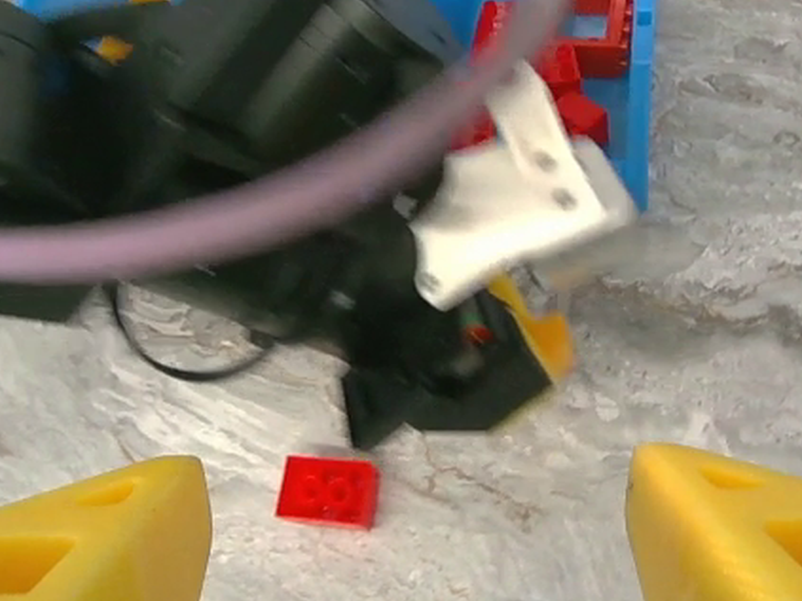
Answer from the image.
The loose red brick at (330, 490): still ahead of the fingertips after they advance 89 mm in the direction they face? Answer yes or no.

Yes.

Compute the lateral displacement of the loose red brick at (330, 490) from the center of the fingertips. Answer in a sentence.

The left-right offset of the loose red brick at (330, 490) with respect to the end effector is 4.0 cm to the left.

